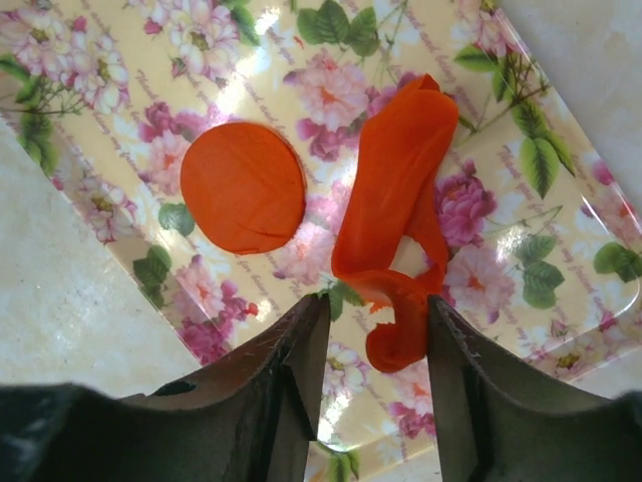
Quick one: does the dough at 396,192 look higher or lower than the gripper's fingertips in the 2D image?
higher
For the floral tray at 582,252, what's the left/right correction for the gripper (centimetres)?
right by 9.0 centimetres
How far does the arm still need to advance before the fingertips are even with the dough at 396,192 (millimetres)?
about 50 millimetres
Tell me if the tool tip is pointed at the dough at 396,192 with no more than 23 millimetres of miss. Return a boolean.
true
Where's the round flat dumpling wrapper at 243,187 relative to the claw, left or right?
left
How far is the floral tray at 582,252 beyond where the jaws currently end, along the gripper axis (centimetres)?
about 3.8 centimetres
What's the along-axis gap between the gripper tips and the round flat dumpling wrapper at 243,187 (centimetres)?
about 7.3 centimetres
